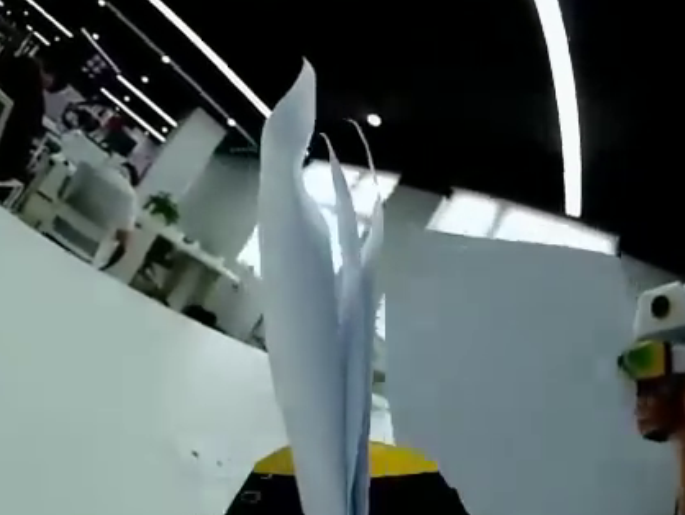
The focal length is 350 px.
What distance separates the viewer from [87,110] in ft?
15.604

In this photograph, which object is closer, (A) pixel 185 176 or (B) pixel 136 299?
(B) pixel 136 299

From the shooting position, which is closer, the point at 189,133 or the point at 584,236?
the point at 584,236

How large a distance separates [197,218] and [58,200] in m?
4.484

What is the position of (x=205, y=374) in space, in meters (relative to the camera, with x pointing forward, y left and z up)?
(0.595, 0.261, -0.221)

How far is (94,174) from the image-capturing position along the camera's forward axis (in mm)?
1628

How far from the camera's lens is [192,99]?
5.302 metres

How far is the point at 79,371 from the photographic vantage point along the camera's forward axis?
1.006 ft

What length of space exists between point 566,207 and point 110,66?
367.6 centimetres

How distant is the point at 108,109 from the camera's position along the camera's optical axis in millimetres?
4895

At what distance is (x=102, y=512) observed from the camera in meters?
0.158

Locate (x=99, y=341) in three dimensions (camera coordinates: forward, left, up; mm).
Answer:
(408, 361, -119)

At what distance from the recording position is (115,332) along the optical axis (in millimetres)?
480

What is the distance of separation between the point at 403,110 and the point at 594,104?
194.8 cm

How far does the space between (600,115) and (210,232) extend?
5452 millimetres

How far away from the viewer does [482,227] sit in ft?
9.837

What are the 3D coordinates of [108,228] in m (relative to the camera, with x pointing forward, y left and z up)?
(1.801, 1.457, 0.201)

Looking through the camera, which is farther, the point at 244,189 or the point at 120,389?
the point at 244,189

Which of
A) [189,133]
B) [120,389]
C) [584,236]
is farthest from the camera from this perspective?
[189,133]

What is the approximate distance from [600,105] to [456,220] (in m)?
1.763

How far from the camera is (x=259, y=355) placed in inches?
40.87

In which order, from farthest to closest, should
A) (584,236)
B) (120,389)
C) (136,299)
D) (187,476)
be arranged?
(584,236) → (136,299) → (120,389) → (187,476)
